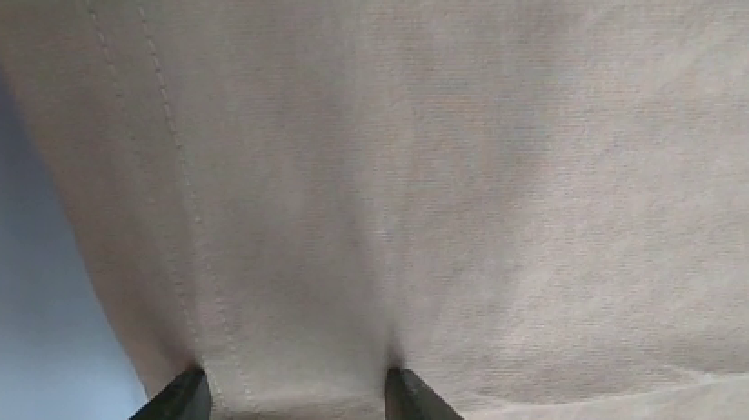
Input: Lateral offset direction of the large tan-beige cloth short-sleeved t-shirt seen at (495, 135) relative to the TCP: left or right?
Output: Right.
Input: How far does the hand need to go straight ahead to be even with the large tan-beige cloth short-sleeved t-shirt seen at (495, 135), in centimetres? A rough figure will do. Don't use digits.
Output: Two centimetres.
